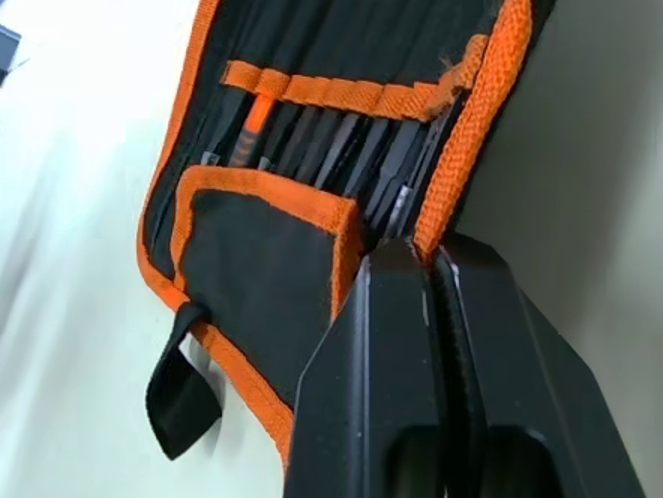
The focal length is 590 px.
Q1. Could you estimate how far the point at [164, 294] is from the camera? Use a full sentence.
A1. From the viewpoint of this photo, the point at [164, 294] is 9.0 inches away.

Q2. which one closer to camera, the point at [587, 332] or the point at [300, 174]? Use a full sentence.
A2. Between the point at [587, 332] and the point at [300, 174], the one more in the foreground is the point at [587, 332].

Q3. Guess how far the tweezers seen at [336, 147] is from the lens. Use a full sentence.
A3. The camera's distance to the tweezers seen at [336, 147] comes out to 6.4 inches.

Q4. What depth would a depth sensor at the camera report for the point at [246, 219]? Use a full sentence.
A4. Seen from the camera, the point at [246, 219] lies at a depth of 7.6 inches.

